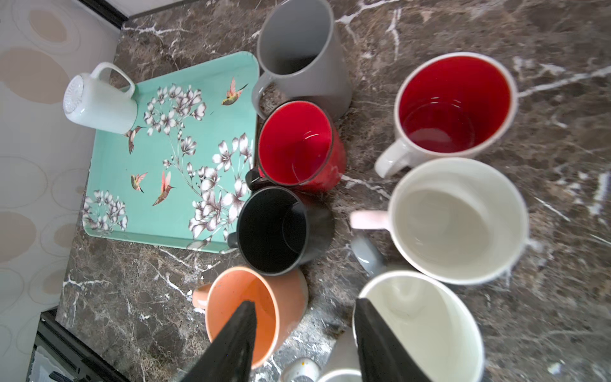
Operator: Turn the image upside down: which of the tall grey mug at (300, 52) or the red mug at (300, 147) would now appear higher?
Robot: the red mug
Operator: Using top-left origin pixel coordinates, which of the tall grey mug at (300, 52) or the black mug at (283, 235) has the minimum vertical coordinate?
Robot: the tall grey mug
